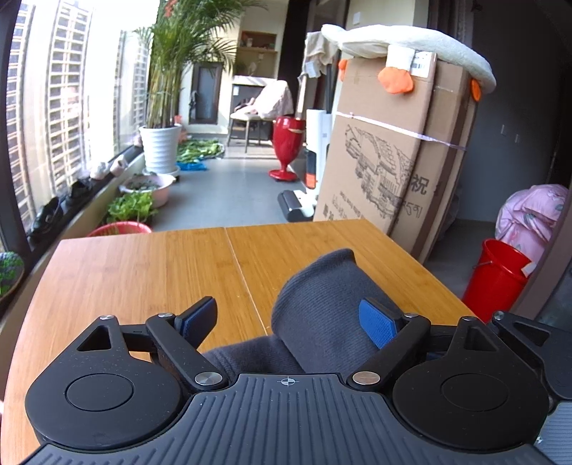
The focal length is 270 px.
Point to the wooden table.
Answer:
(143,272)

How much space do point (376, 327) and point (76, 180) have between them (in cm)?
139.3

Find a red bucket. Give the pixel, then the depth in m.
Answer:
(497, 279), 0.804 m

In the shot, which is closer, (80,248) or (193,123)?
(80,248)

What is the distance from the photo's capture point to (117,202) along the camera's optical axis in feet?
3.985

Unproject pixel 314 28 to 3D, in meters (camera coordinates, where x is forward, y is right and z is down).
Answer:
(2.991, 0.392, -2.994)

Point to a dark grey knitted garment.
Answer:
(322, 297)

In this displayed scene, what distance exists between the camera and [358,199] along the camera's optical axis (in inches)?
29.22

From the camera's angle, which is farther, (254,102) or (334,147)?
(254,102)

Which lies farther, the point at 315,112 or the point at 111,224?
the point at 315,112

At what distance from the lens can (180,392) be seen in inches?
2.09

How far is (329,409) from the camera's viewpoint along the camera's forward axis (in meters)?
0.048

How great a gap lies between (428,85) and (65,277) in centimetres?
70.8

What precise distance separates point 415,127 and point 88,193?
1385mm

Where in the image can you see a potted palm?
(159,143)

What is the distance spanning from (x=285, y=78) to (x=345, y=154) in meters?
3.286

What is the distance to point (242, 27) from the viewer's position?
2.990 m

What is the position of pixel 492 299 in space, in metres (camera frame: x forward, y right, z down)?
(0.835, 0.841, 0.260)

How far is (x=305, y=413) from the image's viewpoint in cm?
4.7

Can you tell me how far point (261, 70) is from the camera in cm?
351.2

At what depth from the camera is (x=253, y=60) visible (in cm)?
342.4
